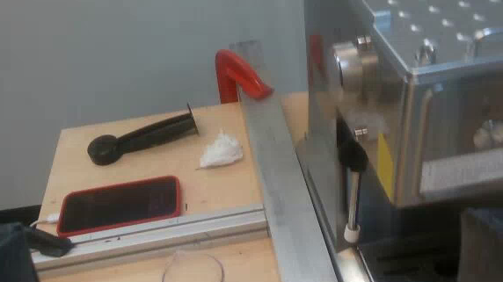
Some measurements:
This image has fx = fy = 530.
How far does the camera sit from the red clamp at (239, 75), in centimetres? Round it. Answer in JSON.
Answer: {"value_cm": 77}
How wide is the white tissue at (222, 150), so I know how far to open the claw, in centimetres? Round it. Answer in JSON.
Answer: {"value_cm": 5}
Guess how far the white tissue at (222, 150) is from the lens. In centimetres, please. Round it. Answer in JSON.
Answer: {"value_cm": 71}
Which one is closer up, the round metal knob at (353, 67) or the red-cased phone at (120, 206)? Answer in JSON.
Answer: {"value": "round metal knob"}
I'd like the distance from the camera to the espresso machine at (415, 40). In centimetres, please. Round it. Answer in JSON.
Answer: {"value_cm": 29}
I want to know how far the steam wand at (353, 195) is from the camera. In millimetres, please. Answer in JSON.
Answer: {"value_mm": 460}
